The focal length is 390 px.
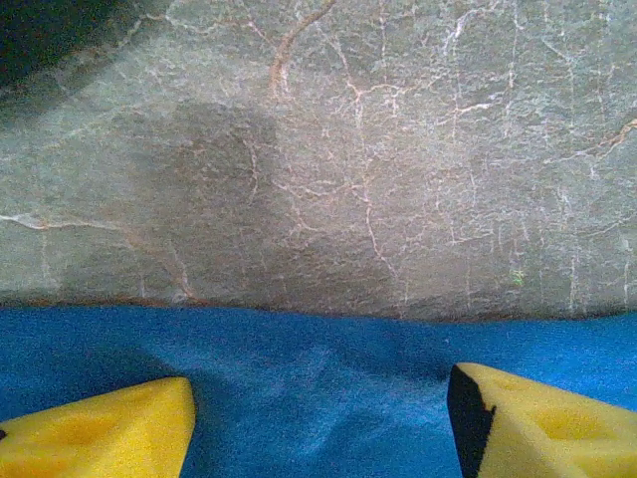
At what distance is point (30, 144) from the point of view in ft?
0.253

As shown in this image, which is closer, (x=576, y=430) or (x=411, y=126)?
(x=576, y=430)

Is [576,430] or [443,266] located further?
[443,266]

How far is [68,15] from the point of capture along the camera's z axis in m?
0.074

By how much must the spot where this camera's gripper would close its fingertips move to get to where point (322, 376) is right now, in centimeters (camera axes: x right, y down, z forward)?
(0.1, 0.0, 0.5)

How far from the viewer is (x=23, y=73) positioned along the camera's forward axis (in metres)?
0.074

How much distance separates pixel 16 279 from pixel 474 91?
0.375ft

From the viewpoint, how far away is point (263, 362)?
0.094 metres

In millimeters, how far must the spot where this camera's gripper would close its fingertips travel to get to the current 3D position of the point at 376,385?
18

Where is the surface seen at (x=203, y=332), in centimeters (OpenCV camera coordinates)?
(-2.6, 2.1, 9.1)

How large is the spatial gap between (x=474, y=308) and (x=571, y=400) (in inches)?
1.70

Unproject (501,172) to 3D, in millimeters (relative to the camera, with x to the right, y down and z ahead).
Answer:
(51, -18, 106)

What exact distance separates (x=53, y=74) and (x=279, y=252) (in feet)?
0.192

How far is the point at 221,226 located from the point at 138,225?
1.8 cm

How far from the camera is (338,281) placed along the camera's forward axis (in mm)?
100

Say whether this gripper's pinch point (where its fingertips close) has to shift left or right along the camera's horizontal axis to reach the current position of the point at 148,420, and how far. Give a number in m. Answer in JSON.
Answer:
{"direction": "left", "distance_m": 0.032}

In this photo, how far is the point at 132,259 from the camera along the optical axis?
86mm

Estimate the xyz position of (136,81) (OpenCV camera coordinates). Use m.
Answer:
(-0.036, -0.033, 0.080)

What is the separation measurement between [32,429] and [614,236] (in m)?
0.155

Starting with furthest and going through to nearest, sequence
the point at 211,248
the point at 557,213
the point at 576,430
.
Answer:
the point at 557,213, the point at 211,248, the point at 576,430

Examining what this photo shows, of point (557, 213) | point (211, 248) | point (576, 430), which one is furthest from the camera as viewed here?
point (557, 213)

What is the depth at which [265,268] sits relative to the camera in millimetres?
94

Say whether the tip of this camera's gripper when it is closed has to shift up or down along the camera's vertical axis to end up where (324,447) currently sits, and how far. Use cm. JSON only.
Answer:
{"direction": "down", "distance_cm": 2.0}

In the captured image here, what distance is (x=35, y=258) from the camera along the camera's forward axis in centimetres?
8.1

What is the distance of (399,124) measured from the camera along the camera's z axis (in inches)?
3.77

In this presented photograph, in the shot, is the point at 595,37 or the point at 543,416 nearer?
the point at 543,416

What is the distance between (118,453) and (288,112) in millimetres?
73
